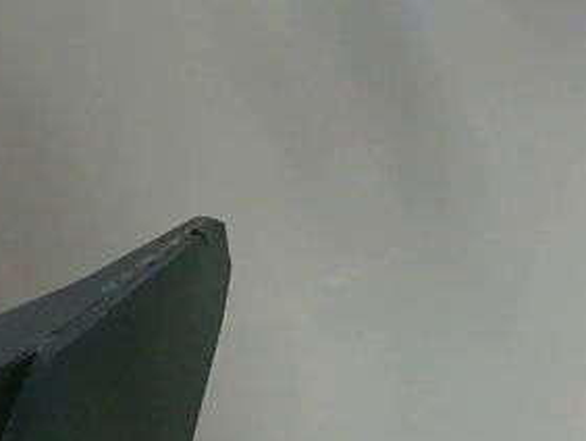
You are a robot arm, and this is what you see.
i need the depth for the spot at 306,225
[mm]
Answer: The camera is 299 mm from the spot at 306,225.
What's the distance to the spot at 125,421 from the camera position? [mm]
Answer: Depth: 115 mm.
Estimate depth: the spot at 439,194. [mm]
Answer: It's about 280 mm away.
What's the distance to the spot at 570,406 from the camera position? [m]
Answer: Close to 0.284 m.
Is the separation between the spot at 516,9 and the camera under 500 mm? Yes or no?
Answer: Yes
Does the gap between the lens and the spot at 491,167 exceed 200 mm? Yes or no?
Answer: Yes
